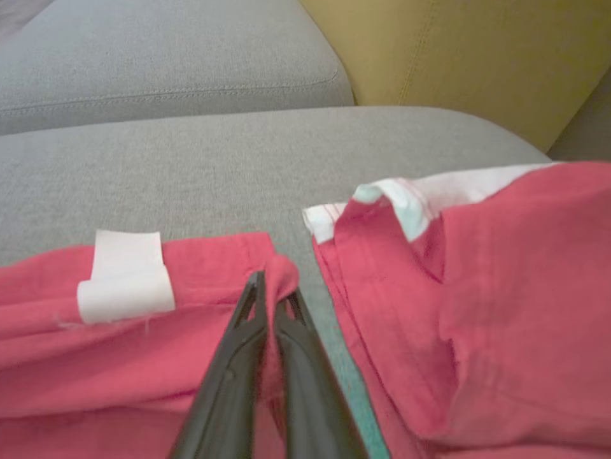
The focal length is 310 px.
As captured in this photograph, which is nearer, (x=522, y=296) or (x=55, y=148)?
(x=522, y=296)

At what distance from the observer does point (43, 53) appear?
0.38 m

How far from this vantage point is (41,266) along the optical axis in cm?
11.2

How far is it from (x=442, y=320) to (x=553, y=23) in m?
0.42

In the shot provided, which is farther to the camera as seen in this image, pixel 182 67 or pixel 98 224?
pixel 182 67

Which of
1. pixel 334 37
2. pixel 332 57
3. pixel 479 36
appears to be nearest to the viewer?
pixel 479 36

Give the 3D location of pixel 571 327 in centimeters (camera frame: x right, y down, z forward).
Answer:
(9.1, 3.4, 11.2)

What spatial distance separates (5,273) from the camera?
4.22 inches

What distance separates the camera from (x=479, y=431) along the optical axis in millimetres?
97

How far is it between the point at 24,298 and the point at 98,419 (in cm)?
5.5

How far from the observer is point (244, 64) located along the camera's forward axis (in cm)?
40.2

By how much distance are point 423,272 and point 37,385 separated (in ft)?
0.49

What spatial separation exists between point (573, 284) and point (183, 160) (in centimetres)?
21.1

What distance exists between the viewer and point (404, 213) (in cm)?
13.5

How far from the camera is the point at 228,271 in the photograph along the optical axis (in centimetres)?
12.9

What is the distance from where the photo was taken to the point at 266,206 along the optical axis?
0.18 meters

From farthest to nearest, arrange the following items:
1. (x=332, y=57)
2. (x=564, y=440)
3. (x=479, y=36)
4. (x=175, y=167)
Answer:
(x=332, y=57) > (x=479, y=36) > (x=175, y=167) > (x=564, y=440)

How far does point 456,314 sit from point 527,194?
6.3 cm

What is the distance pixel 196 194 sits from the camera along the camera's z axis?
0.18m

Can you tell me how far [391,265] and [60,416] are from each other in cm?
14.1

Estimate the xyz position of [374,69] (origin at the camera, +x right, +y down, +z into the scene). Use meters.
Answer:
(0.090, -0.211, 0.444)

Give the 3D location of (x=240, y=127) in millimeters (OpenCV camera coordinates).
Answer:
(-53, -82, 255)

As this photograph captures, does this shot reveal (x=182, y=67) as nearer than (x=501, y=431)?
No
